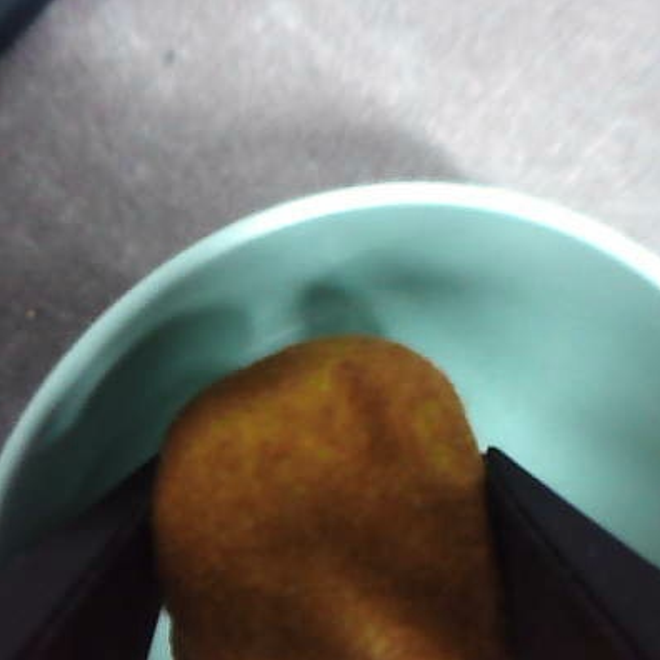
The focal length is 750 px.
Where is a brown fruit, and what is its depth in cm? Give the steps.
Position in the image: (324, 540)
Endpoints: (157, 554), (484, 502)
Span in the image = √((484 - 157)² + (554 - 502)²) = 331 px
Actual span ≈ 4.6 cm
Distance = focal length · actual span / span in the image = 750 · 4.6 / 331 = 10.4 cm
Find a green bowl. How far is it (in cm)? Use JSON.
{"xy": [594, 365], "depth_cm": 13.3}
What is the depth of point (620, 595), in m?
0.079
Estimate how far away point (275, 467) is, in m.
0.102
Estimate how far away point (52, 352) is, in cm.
15.3
